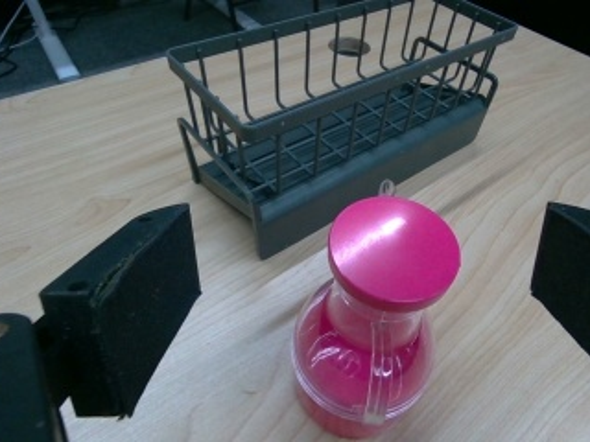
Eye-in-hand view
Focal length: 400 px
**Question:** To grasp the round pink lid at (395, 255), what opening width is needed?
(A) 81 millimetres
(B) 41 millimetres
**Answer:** (B)

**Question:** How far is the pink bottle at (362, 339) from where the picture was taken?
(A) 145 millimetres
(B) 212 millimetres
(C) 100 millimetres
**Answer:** (A)

